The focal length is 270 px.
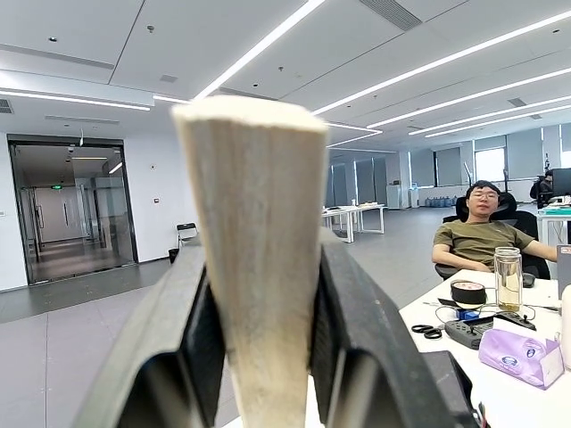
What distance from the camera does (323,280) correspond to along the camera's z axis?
6.3cm

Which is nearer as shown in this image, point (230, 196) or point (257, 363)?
point (230, 196)

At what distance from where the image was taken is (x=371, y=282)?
0.207 feet

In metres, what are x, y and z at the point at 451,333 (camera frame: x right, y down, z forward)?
(0.475, 0.307, 0.763)

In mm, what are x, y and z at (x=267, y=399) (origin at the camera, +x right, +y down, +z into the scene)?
(-5, 52, 80)

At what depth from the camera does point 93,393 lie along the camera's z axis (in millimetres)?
45

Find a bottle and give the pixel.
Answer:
[508, 277]

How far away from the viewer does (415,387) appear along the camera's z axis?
4.4 cm

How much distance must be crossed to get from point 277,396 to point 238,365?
0.055ft

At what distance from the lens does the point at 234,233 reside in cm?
5.5

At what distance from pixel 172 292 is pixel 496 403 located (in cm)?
71.0

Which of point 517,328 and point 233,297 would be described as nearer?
point 233,297

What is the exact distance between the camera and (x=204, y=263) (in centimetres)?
6.8

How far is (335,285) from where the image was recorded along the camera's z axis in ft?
0.197

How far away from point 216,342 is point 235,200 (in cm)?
3.9

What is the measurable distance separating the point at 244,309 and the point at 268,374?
25mm

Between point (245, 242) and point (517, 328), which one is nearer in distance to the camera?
point (245, 242)

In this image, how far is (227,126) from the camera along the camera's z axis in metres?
0.048
